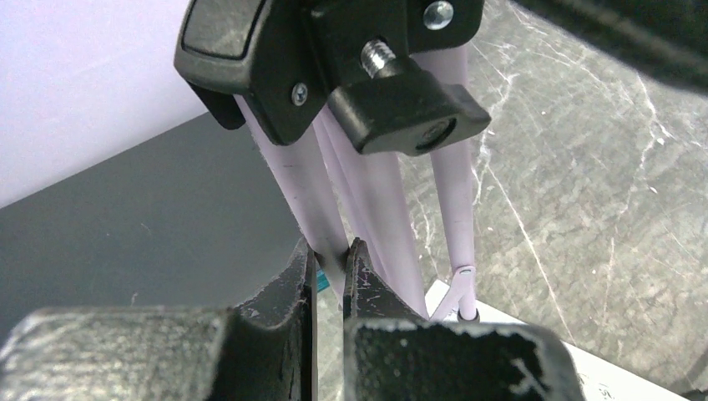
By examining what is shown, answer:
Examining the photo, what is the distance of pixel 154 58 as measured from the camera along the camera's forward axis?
0.44 m

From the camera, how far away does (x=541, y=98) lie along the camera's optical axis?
0.49 metres

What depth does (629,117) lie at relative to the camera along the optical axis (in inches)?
17.88

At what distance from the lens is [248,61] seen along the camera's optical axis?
63mm

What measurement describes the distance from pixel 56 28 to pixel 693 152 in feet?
2.35

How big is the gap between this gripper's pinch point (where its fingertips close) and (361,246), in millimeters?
25

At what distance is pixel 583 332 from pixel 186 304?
1.270ft

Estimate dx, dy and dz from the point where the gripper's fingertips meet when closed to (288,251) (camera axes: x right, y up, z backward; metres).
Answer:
(-0.061, -0.033, -0.226)

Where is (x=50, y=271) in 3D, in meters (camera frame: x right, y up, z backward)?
(-0.340, -0.077, -0.400)

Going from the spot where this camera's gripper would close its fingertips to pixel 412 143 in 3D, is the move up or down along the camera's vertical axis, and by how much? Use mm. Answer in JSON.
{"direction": "up", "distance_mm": 29}

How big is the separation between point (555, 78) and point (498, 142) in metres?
0.15

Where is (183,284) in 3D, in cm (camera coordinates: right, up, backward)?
(-17.6, -8.5, -37.1)

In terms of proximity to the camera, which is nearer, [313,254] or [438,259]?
[313,254]

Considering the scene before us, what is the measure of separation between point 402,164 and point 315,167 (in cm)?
37.3

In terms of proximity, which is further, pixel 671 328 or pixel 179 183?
pixel 179 183

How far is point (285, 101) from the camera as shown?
7.3 cm

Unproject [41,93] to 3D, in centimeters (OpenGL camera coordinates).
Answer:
(-35.2, 12.3, -40.2)

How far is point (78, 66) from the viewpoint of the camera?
1.319ft

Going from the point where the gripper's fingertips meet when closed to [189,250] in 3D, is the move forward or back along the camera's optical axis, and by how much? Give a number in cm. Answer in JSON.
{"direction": "forward", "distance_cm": 24.2}

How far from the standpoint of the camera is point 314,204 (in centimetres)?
10.9

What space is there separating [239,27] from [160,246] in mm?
394

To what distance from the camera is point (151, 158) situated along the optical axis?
46.5 centimetres

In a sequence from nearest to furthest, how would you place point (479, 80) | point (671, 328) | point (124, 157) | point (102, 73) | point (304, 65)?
point (304, 65)
point (671, 328)
point (102, 73)
point (124, 157)
point (479, 80)

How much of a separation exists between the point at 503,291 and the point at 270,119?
0.36 m

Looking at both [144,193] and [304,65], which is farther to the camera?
[144,193]

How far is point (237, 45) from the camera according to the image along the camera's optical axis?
64 millimetres

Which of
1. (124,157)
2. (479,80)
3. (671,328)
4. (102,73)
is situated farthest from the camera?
(479,80)
